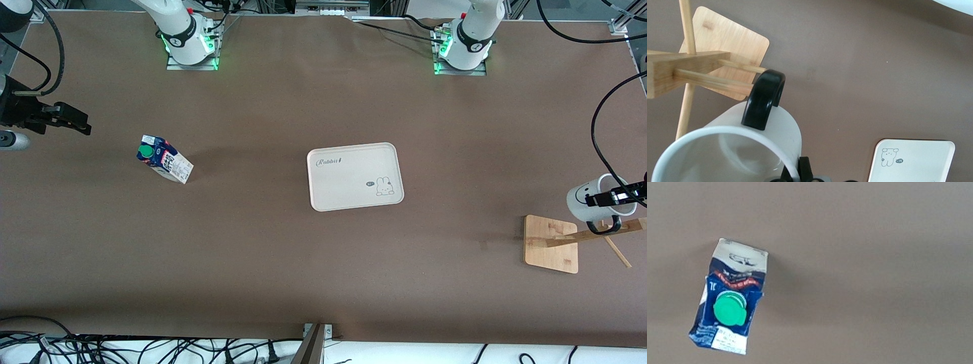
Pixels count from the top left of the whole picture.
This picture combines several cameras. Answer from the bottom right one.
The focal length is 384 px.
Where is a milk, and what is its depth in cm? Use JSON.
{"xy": [729, 296], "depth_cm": 38.6}
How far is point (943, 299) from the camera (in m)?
0.592
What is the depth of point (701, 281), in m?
0.583
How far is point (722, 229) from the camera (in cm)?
56.5
